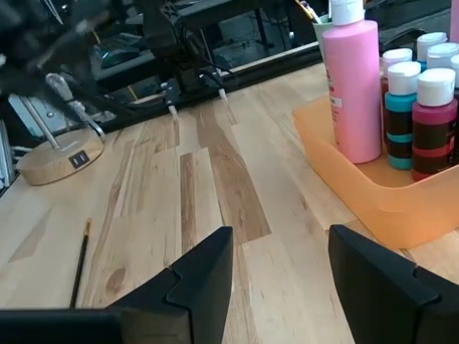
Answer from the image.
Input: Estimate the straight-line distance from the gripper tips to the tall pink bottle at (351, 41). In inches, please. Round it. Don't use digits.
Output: nine inches
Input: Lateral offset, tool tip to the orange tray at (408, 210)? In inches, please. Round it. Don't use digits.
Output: four inches to the right
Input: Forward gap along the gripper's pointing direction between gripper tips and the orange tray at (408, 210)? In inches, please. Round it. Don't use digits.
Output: four inches
